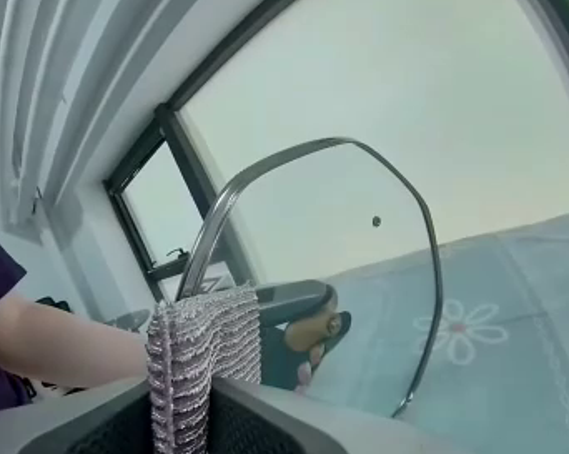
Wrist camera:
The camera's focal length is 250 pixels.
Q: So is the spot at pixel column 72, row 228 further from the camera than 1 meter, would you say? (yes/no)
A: yes
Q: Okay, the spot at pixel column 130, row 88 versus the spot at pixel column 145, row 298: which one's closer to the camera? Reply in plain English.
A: The nearer one is the spot at pixel column 130, row 88.
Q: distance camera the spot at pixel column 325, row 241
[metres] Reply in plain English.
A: Approximately 1.22 meters.
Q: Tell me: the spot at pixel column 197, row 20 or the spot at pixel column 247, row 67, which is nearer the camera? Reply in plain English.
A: The spot at pixel column 197, row 20 is closest.
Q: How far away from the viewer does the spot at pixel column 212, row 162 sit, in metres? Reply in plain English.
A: Depth: 1.37 meters.
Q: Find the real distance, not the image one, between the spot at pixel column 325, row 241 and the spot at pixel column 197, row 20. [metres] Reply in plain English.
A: About 1.10 meters apart.
